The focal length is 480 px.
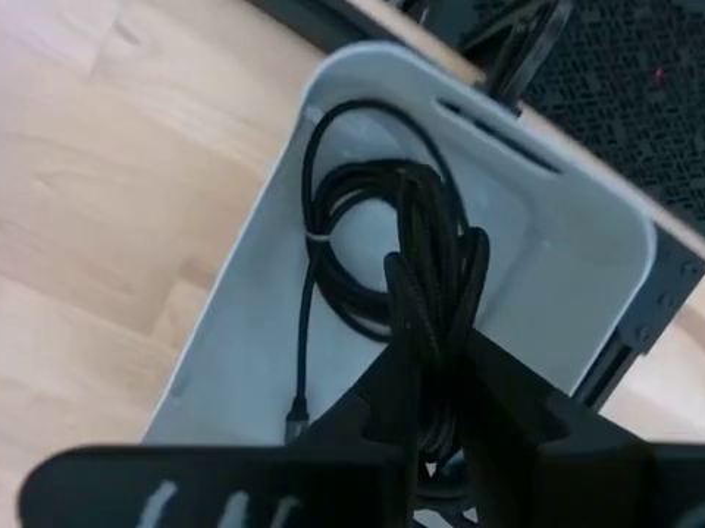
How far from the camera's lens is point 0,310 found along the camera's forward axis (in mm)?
223

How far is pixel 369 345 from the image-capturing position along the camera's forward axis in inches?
9.70

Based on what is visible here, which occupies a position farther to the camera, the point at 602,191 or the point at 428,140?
the point at 428,140

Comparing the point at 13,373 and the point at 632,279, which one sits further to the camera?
the point at 13,373

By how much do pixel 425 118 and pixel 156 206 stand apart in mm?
125

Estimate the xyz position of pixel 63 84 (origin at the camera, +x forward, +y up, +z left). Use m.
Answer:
(0.203, 0.074, 0.118)

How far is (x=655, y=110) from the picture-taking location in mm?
503

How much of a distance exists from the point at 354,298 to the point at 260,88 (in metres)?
0.104

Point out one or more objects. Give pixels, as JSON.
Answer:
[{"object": "bundled black cable", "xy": [429, 299]}]

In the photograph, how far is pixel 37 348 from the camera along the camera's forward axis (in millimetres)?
229

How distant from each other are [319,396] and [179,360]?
7.2 centimetres

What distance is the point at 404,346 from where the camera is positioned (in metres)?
0.092

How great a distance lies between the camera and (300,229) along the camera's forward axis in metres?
0.227

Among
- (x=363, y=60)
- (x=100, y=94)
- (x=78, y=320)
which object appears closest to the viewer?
(x=363, y=60)

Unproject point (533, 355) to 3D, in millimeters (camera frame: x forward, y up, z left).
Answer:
(195, -39, -76)

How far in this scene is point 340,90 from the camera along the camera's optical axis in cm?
19.1

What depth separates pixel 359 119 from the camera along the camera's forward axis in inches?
8.32

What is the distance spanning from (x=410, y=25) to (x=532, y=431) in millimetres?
186
